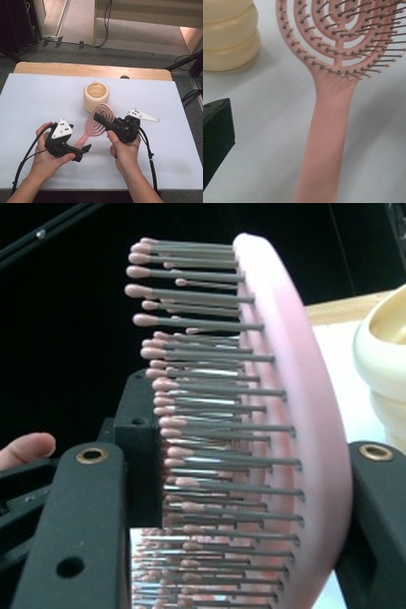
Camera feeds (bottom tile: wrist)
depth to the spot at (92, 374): 118.9 centimeters
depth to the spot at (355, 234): 128.5 centimeters
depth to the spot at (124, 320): 121.0 centimeters
